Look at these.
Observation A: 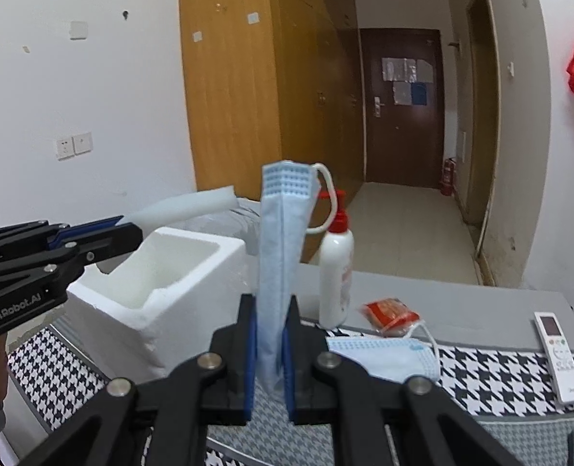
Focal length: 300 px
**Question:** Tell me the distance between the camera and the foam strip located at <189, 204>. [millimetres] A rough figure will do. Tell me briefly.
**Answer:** Close to 181 millimetres.

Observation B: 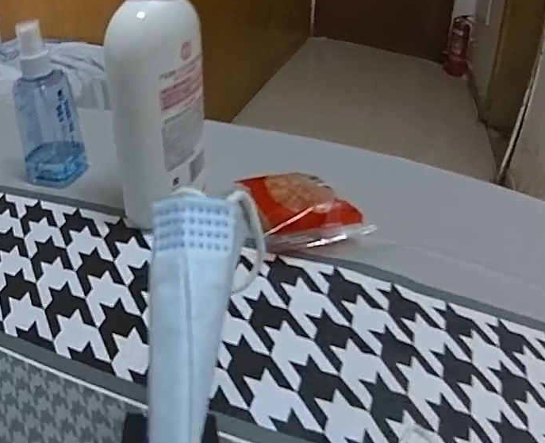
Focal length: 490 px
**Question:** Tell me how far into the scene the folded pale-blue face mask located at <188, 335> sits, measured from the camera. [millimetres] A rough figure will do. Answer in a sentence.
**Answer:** Its depth is about 99 millimetres.

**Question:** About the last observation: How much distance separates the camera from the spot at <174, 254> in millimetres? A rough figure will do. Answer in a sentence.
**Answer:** It's about 106 millimetres away.

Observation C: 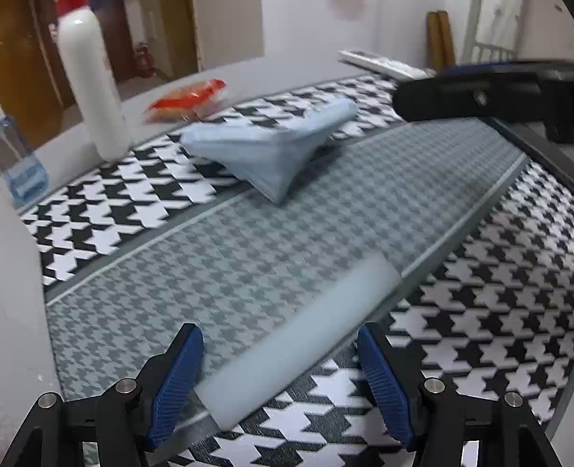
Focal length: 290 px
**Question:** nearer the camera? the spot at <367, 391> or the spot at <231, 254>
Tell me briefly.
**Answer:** Going with the spot at <367, 391>.

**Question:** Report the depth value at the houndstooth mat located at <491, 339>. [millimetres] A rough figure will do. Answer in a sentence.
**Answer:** It's roughly 119 millimetres from the lens.

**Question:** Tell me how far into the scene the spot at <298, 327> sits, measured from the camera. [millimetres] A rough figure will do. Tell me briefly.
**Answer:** Somewhere near 120 millimetres.

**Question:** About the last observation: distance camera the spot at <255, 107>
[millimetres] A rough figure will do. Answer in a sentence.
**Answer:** The spot at <255, 107> sits about 281 millimetres away.

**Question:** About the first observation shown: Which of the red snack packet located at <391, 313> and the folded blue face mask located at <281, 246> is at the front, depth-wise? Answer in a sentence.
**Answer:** The folded blue face mask is closer.

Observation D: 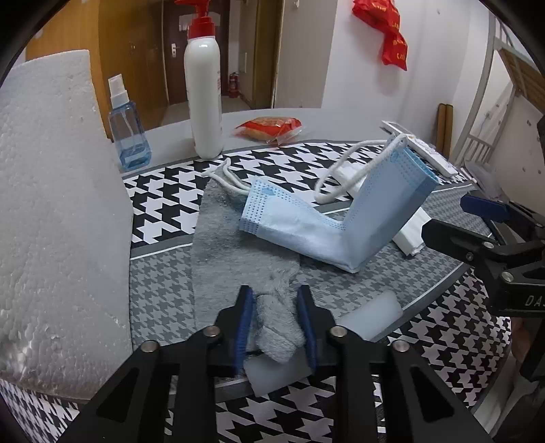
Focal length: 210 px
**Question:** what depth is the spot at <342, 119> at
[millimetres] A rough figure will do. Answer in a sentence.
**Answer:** That's 359 millimetres.

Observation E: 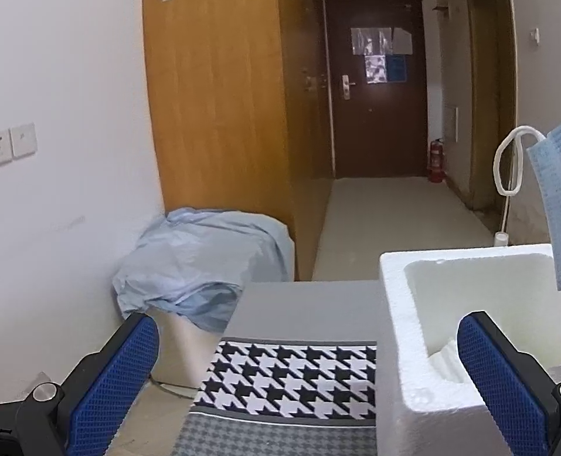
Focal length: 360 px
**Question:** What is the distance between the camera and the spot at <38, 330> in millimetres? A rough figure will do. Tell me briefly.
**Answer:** Estimated at 833 millimetres.

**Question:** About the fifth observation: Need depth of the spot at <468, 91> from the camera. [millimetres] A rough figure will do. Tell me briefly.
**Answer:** Looks like 2543 millimetres.

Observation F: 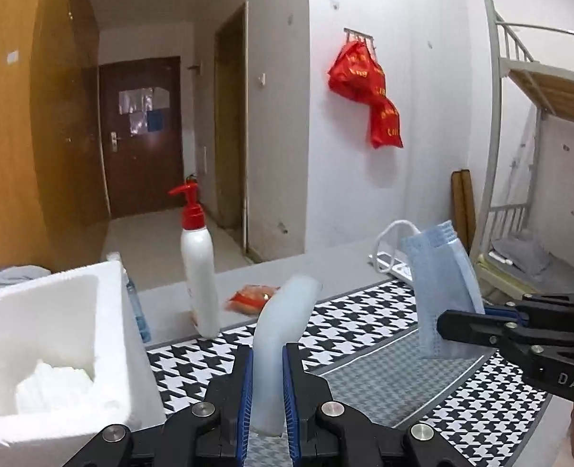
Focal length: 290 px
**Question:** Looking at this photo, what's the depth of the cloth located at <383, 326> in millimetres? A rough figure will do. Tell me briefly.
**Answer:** About 400 millimetres.

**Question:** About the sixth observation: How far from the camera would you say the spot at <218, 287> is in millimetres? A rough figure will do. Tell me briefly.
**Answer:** 492 millimetres or so.

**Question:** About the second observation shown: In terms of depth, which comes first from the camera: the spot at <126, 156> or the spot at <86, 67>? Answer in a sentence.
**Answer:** That's the spot at <126, 156>.

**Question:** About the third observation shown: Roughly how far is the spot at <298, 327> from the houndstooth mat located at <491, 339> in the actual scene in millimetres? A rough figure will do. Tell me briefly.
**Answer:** Best guess: 104 millimetres.

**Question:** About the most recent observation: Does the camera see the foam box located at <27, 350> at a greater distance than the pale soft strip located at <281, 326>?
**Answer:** yep

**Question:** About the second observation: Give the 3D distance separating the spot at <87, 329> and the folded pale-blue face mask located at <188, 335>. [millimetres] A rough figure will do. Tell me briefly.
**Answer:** Estimated: 163 millimetres.

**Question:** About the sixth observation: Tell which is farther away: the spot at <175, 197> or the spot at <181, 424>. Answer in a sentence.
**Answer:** The spot at <175, 197> is deeper.

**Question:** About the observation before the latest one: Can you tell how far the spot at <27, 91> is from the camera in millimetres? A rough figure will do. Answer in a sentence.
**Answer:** Its depth is about 776 millimetres.

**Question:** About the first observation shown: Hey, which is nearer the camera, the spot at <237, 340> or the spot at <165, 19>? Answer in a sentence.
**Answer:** The spot at <237, 340> is closer.

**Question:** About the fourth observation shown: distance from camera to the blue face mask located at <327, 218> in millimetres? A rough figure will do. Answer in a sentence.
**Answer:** The depth is 154 millimetres.

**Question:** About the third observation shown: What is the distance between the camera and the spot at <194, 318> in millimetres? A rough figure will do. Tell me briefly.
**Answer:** Roughly 132 millimetres from the viewpoint.

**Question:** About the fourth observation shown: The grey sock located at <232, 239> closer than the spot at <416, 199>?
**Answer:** nope

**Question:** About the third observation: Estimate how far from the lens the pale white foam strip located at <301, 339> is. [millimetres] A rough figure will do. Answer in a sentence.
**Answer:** I'd say 118 millimetres.

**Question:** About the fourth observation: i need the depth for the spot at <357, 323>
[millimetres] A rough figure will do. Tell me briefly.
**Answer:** About 114 millimetres.

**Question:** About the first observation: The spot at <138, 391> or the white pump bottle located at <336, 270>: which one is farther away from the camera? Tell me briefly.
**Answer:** Farther: the white pump bottle located at <336, 270>

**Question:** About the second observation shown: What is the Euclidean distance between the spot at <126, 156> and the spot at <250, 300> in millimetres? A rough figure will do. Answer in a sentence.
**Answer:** I get 111 millimetres.

